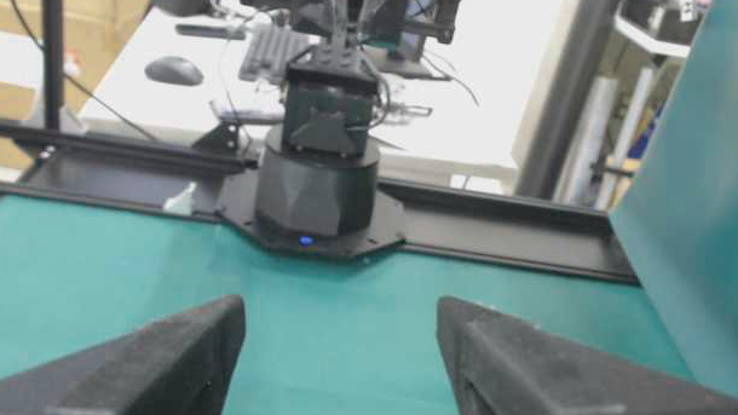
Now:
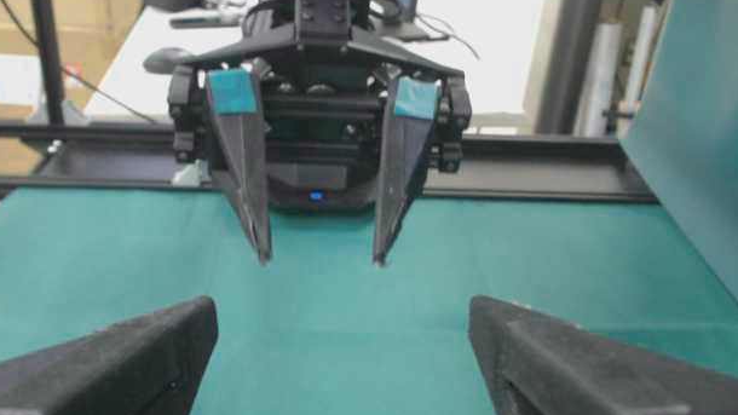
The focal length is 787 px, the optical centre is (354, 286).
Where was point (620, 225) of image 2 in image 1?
[600, 304]
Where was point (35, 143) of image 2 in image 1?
[28, 146]
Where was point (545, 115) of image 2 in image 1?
[534, 159]
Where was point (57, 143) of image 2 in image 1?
[50, 149]
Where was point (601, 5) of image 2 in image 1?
[601, 58]
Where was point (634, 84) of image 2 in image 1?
[625, 139]
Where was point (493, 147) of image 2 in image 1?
[482, 205]
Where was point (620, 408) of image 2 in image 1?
on the gripper
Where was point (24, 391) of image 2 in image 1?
on the gripper
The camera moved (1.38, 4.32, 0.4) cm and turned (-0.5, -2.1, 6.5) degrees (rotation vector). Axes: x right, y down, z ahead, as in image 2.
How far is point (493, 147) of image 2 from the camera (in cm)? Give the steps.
In image 1: (482, 205)
Lens distortion: small
With the camera's turn undone = (482, 205) rotated by (0.5, 2.1, -6.5) degrees = (501, 182)
Parallax in y = 182 - 147 = 35 px
Pixels from centre = 182 - 286 = -104 px
Depth = (focal length · move down - pixels from centre · move ahead) / parallax = (787 · 4.32 - (-104) · 0.4) / 35 = (3399.84 - (-41.6)) / 35 = 3441.44 / 35 = 98.3 cm
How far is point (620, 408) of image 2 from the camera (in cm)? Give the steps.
In image 1: it moves with the camera, so can't triangulate
Depth ≈ 9.3 cm
